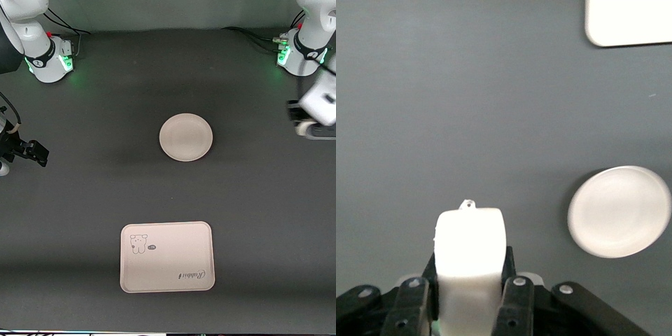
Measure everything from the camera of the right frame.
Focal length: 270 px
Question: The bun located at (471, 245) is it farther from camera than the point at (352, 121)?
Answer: No

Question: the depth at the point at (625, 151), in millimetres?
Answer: 542 mm

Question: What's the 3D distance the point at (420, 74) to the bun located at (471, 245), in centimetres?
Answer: 44.0 cm

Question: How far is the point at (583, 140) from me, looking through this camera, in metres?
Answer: 0.534 m

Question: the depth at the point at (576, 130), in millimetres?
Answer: 529 mm

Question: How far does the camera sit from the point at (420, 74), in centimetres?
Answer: 49.1 cm

